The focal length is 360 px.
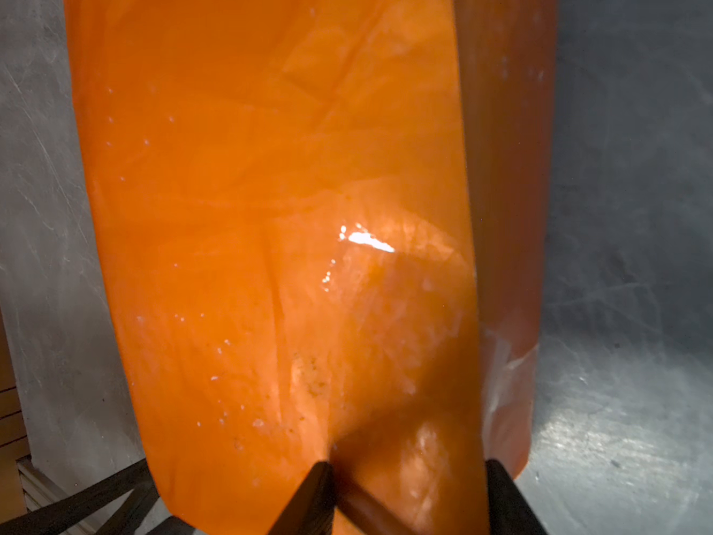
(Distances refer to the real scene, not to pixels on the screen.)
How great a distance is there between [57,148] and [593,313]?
42.1 centimetres

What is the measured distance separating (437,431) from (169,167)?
8.7 centimetres

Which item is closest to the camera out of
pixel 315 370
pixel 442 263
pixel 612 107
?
pixel 442 263

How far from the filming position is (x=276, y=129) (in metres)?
0.075

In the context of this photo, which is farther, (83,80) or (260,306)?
(83,80)

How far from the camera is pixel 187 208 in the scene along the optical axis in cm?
9.7

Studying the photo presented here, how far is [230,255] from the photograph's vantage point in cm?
9.2

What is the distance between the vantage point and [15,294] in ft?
1.557

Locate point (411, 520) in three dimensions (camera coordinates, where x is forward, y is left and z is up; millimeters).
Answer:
(75, -12, -50)

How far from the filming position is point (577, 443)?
0.408 ft

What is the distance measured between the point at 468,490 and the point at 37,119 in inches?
17.79

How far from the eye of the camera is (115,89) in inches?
4.20

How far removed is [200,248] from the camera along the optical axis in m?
0.098

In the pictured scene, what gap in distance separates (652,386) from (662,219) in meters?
0.052

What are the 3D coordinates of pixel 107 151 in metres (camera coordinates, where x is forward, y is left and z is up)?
(0.116, 0.071, 0.031)

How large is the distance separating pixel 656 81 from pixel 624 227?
0.042 meters

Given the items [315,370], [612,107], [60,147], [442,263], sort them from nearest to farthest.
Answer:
[442,263] → [315,370] → [612,107] → [60,147]

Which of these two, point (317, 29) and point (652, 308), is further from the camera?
point (652, 308)

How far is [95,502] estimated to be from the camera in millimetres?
184

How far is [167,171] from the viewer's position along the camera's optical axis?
0.326 feet

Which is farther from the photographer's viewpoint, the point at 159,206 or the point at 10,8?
the point at 10,8

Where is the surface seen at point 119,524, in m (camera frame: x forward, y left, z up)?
(0.199, 0.118, -0.122)

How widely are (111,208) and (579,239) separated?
5.94 inches
